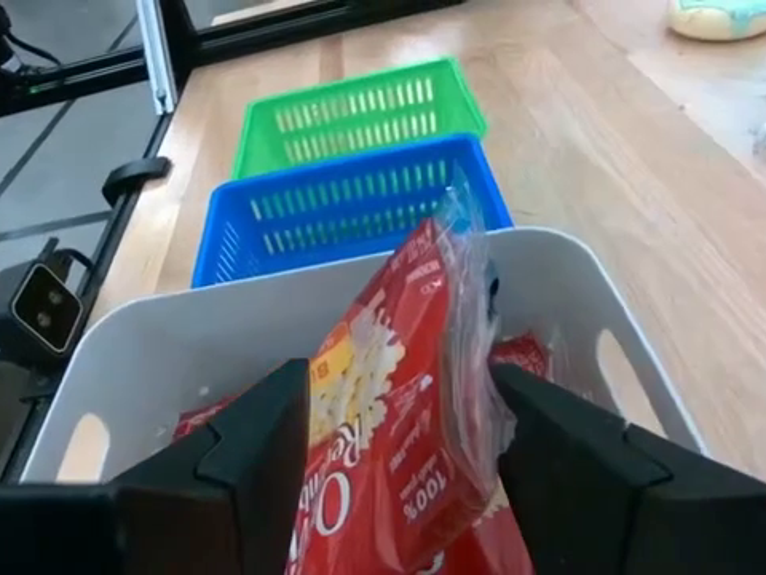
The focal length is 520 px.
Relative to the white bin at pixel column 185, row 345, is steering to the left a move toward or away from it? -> toward
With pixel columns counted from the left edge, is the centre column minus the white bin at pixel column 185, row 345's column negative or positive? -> positive
